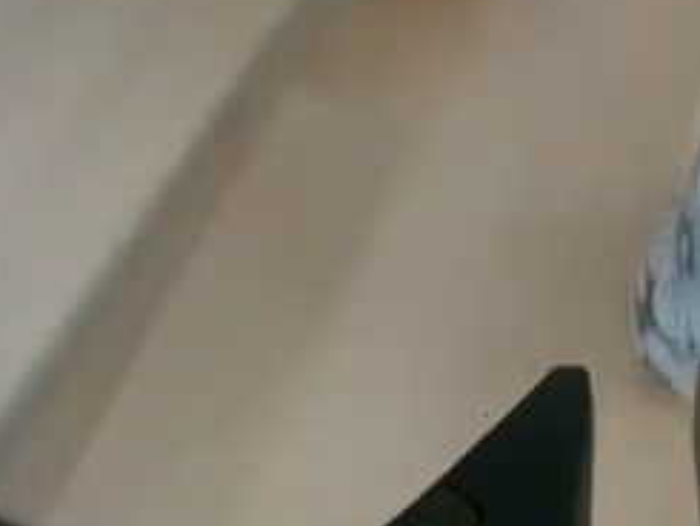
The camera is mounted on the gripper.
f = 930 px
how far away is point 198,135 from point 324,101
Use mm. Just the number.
172

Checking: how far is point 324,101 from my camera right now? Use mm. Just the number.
328

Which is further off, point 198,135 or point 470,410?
point 470,410

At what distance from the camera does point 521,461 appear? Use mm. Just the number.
78

